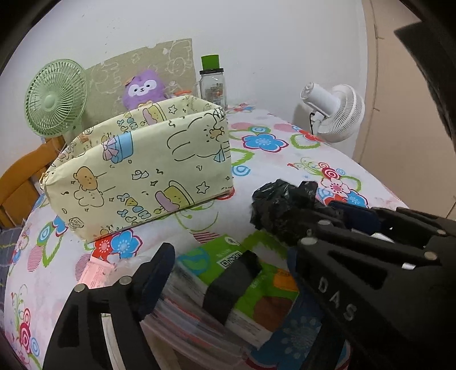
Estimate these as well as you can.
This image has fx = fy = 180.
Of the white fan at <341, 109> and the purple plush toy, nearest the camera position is the purple plush toy.
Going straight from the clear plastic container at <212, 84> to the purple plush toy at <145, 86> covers 200 millimeters.
